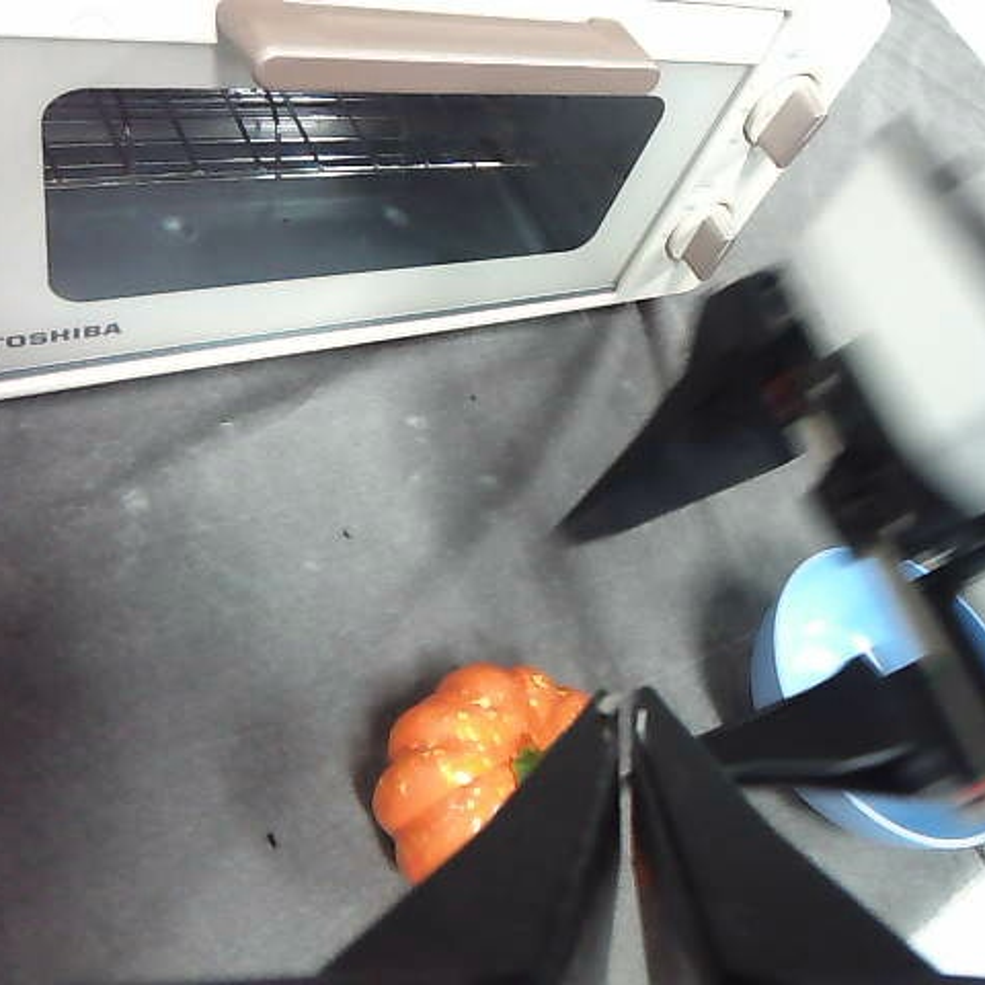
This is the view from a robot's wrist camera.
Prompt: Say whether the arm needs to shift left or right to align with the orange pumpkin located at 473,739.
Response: left

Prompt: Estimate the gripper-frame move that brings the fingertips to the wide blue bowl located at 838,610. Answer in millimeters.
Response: right: 104 mm; down: 146 mm; forward: 309 mm

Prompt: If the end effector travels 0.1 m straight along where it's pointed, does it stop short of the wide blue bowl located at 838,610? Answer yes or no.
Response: yes

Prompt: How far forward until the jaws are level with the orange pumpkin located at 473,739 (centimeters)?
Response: about 16.8 cm

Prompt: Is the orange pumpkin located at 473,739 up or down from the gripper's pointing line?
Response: down

